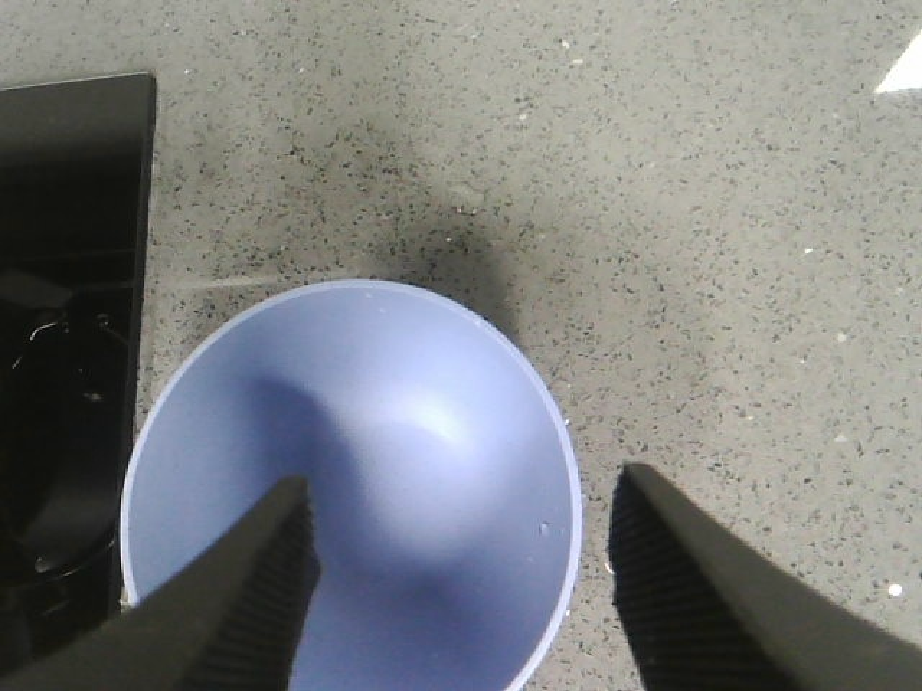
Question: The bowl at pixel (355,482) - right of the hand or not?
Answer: no

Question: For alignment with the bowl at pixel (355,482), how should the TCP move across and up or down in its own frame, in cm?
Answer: left 4.4 centimeters / down 9.0 centimeters

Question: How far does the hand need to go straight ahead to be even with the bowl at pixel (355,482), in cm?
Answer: 15.2 centimeters

